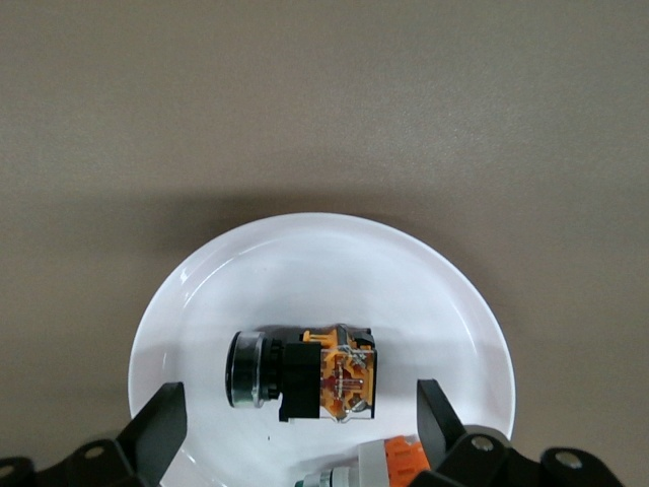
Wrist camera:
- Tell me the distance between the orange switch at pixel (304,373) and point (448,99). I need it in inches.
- 5 inches
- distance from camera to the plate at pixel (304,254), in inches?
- 7 inches
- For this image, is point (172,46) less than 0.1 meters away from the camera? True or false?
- false
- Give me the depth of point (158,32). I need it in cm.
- 18 centimeters
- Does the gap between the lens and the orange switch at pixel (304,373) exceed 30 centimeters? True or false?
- false
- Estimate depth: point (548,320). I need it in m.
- 0.19 meters
